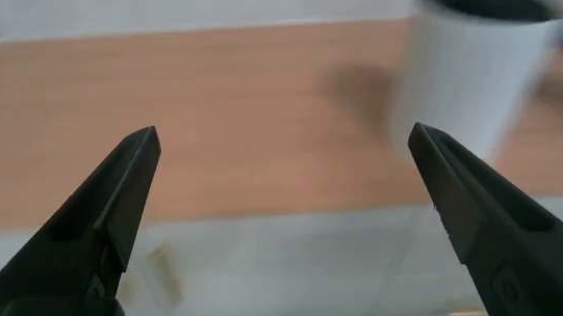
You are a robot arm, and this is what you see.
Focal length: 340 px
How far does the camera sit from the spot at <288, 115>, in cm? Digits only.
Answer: 56.9
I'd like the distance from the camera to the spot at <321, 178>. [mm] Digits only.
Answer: 461
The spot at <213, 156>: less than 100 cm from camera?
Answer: Yes
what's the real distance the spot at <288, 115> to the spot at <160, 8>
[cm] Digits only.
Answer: 50.8
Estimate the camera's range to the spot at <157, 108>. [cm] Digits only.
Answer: 58.3
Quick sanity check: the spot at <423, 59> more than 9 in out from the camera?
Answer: Yes
